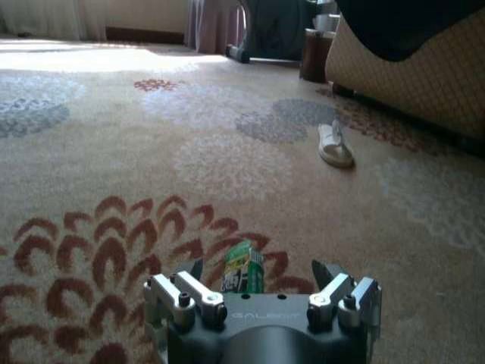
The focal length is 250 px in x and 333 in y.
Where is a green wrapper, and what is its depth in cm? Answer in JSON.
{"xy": [244, 267], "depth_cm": 34.3}
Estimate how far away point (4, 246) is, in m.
0.39
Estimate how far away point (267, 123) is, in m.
0.97
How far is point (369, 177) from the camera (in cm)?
71.0
